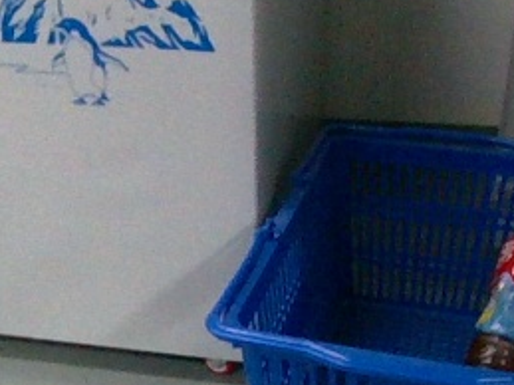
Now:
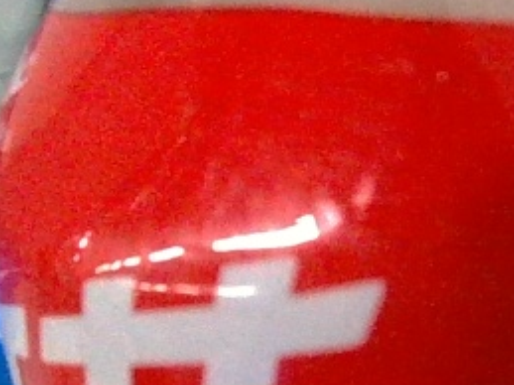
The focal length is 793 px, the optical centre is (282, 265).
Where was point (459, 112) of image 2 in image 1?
out of view
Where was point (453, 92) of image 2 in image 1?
out of view
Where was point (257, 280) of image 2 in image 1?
out of view
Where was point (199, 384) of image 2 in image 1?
out of view
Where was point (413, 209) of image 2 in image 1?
out of view
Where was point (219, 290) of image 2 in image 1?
out of view
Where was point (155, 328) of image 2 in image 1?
out of view
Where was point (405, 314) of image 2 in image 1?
out of view
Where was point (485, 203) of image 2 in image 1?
out of view
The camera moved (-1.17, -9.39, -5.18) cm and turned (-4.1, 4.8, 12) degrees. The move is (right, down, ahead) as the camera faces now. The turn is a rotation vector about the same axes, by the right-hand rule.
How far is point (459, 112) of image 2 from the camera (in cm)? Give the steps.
In image 1: out of view, so can't triangulate
Estimated depth: about 8.0 cm
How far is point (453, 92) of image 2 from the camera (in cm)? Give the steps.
In image 1: out of view, so can't triangulate
Estimated depth: about 8.1 cm
